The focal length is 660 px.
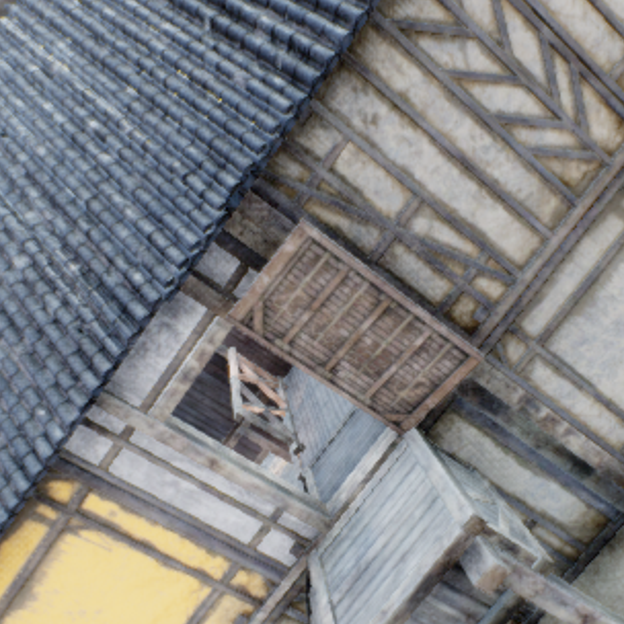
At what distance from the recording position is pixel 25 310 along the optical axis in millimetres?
6476

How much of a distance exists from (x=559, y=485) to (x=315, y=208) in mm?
4175

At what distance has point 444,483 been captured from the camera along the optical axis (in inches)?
218

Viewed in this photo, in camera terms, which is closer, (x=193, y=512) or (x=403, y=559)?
(x=403, y=559)

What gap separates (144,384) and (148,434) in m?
0.49

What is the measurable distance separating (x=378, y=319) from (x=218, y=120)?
220cm

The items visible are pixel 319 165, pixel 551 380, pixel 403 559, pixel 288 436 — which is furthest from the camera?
pixel 288 436

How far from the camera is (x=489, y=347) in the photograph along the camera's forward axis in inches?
263

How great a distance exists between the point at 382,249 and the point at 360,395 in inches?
56.9

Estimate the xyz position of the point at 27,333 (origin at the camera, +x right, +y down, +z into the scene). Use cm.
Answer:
(-261, 23, 627)

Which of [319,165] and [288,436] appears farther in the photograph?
[288,436]

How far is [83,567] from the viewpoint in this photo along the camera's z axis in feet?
22.0

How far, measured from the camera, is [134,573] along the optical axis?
680cm

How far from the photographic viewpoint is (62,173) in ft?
21.8

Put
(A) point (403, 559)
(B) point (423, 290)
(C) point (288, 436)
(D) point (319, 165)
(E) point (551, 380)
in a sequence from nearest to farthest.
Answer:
(A) point (403, 559) → (D) point (319, 165) → (B) point (423, 290) → (E) point (551, 380) → (C) point (288, 436)

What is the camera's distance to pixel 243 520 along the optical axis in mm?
6816

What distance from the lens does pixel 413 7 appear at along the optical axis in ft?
19.3

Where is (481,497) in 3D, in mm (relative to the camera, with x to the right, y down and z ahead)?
(1577, 1736, 5855)

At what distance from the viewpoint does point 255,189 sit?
19.8ft

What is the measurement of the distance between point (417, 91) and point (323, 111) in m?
0.88

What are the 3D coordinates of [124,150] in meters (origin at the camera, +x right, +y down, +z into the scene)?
(-1.67, -1.42, 6.23)

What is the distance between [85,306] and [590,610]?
5.17 meters

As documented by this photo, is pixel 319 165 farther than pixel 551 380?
No
